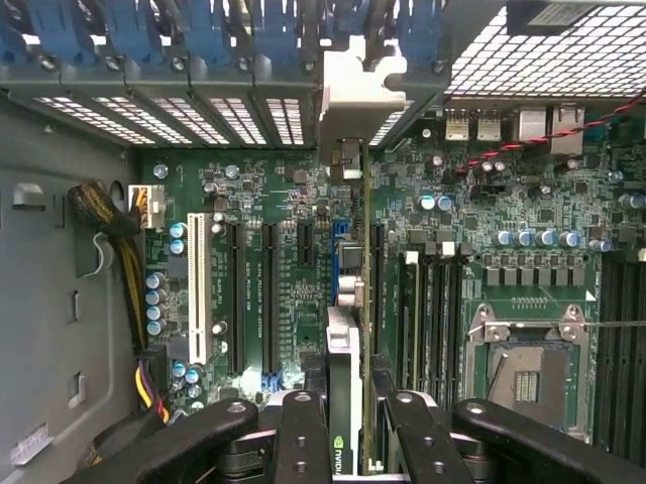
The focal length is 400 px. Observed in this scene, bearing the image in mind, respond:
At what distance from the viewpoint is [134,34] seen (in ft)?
0.366

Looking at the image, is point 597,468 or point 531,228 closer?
point 597,468

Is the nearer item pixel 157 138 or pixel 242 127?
pixel 242 127

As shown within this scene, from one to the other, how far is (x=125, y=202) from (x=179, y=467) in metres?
0.185

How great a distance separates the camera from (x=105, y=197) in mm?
170

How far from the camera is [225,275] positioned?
0.784ft

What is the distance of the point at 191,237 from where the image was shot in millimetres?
225

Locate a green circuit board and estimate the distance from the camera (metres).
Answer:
[424,227], 0.239 metres

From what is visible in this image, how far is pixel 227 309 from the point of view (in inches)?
9.44

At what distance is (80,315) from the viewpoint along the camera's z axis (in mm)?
185

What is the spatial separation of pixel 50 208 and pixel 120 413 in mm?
123

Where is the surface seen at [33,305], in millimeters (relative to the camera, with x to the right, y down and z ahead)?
(-113, 23, 155)

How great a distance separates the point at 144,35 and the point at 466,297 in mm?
211

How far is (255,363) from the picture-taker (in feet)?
0.794

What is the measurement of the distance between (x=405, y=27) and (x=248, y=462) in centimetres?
12.2

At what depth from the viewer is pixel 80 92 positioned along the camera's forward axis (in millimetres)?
131

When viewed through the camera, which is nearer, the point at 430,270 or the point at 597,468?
the point at 597,468

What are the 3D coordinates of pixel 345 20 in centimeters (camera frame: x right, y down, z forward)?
(0.7, -6.7, 11.7)
